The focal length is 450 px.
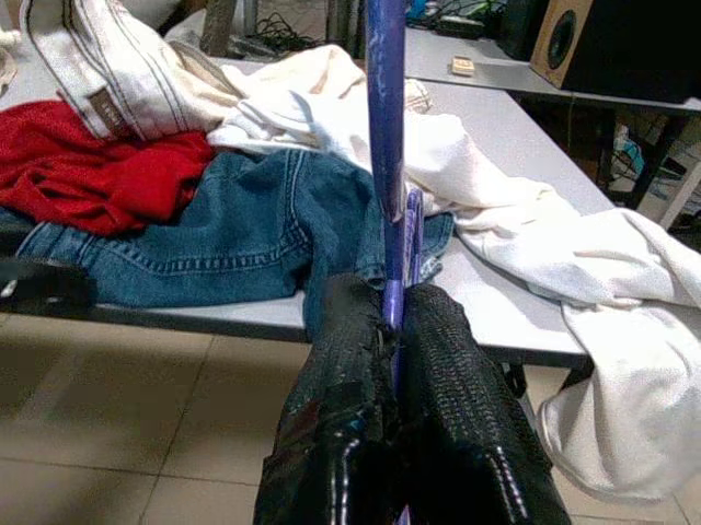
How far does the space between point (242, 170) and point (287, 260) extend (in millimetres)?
76

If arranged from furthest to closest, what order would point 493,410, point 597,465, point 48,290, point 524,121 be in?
point 524,121 → point 597,465 → point 48,290 → point 493,410

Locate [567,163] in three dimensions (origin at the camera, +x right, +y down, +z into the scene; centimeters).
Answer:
(29.4, -13.1, 59.7)

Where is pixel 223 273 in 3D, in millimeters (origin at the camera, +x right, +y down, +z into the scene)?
(-86, 9, 302)

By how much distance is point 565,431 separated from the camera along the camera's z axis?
0.325m

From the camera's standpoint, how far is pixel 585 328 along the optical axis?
319 mm

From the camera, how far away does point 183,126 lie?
0.338 metres

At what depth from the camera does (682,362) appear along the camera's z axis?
301 mm

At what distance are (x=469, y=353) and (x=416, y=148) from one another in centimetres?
29.3

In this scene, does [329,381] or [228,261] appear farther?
[228,261]

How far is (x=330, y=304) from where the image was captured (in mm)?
85

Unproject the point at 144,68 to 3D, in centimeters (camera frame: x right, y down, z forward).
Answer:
(-14.1, -13.1, 30.3)

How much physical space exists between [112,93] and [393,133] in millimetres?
304

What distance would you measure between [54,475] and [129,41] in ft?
2.942

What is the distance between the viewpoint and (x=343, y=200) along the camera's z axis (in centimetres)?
28.8

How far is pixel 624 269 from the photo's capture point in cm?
31.8

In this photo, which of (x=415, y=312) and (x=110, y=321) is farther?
(x=110, y=321)

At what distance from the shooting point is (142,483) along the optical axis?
0.862m

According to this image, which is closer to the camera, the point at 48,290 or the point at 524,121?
the point at 48,290

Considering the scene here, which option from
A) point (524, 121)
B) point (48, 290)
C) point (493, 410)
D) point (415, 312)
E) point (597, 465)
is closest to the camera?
point (493, 410)

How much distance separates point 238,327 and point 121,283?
8.0 cm

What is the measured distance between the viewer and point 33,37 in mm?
287

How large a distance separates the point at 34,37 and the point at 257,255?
199 millimetres
